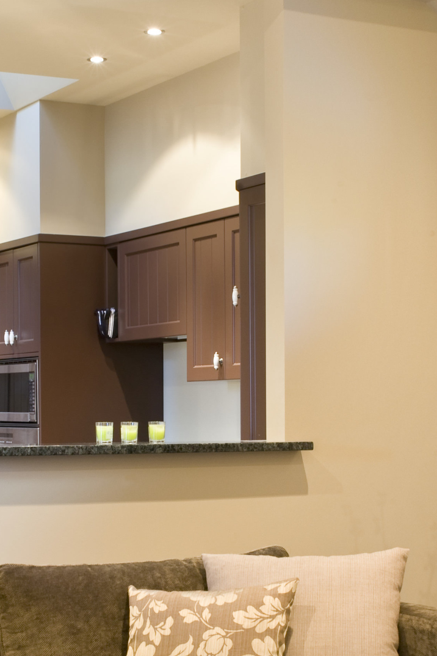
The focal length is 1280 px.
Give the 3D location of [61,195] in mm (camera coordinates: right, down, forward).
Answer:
(-832, -697, 6827)

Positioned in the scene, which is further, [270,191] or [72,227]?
[72,227]

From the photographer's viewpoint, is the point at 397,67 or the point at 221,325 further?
the point at 221,325

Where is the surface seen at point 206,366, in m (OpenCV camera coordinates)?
(-0.06, 0.18, 5.94)

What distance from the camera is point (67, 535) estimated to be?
159 inches

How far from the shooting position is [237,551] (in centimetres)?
441

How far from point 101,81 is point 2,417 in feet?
6.23

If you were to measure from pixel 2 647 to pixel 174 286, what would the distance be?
11.2 feet

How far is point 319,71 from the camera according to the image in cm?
474

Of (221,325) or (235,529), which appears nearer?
(235,529)

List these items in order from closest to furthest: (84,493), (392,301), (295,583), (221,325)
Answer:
(295,583), (84,493), (392,301), (221,325)

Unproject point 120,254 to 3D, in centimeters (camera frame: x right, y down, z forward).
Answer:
(-52, -38, 677)

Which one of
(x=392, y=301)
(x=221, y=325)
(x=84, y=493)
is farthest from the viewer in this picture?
(x=221, y=325)

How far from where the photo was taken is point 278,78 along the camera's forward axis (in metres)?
4.70

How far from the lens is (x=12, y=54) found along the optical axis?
18.6 feet

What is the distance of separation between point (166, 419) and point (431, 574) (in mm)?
2312

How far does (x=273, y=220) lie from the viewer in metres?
4.67

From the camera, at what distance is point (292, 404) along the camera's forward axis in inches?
180

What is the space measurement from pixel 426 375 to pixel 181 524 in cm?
120

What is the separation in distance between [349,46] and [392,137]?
37cm

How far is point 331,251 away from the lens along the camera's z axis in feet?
15.4

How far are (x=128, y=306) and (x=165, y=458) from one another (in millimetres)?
2514

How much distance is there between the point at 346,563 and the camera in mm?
3257
